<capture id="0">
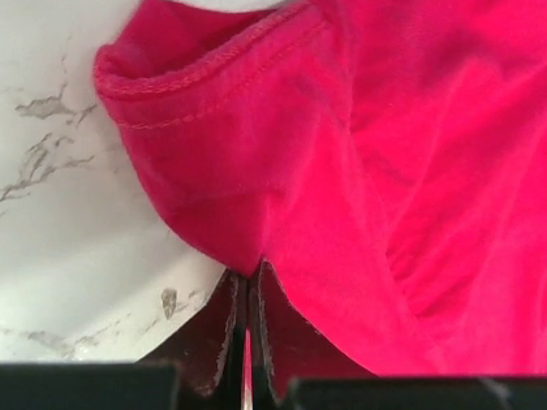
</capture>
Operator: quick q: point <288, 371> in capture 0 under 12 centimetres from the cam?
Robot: Yes.
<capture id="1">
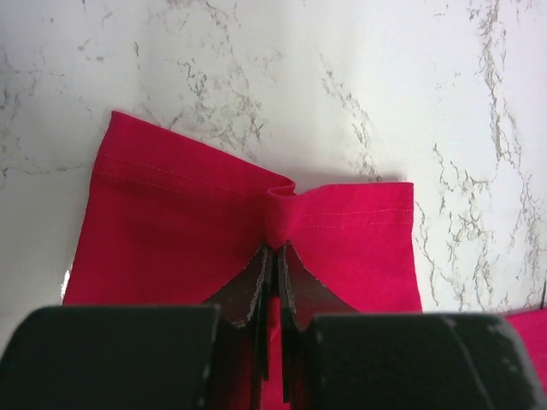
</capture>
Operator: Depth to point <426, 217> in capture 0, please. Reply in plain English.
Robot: Around 23.3 centimetres.
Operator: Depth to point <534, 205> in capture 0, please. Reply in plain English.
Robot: I'd estimate 30.6 centimetres.
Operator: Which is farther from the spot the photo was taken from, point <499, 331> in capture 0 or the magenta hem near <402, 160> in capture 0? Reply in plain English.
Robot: Point <499, 331> in capture 0 is further.
